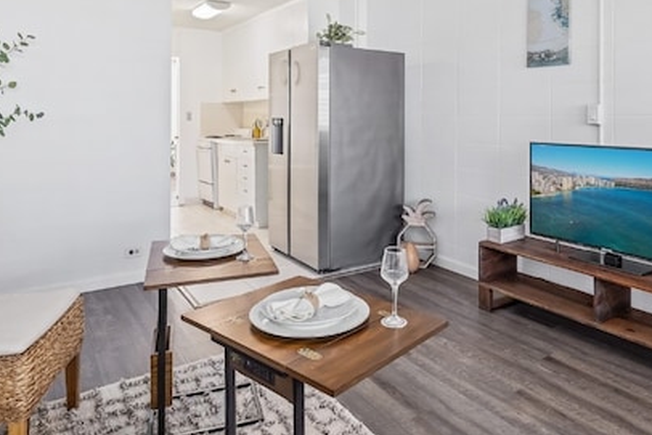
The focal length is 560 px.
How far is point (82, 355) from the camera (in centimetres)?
295

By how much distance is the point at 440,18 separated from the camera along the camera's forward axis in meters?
4.33

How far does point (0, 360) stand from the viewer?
5.82ft

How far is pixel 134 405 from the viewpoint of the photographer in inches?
93.9

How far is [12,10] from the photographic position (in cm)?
364

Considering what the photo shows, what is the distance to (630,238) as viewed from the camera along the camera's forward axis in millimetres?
2819

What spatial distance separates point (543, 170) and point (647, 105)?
2.13 feet

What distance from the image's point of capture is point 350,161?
4.48 m

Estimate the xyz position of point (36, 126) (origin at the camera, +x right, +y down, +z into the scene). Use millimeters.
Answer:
(-1899, -600, 3775)

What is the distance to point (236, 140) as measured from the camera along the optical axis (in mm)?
6855

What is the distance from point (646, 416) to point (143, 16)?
3.92 metres

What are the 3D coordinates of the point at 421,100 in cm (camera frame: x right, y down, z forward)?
(79, -97, 459)

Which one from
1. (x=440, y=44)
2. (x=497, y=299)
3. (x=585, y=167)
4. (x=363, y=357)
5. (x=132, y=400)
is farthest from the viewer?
(x=440, y=44)

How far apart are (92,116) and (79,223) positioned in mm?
753

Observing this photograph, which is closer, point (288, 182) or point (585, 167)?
point (585, 167)

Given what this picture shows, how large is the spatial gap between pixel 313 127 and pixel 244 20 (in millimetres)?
2926

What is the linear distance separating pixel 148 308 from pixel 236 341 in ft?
7.97

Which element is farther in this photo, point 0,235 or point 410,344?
point 0,235

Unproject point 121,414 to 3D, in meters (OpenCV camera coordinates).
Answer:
(-0.83, 0.81, 2.31)

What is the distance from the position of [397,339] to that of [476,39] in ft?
10.6

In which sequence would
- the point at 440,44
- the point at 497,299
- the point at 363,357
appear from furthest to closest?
the point at 440,44 → the point at 497,299 → the point at 363,357

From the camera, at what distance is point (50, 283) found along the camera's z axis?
3922mm
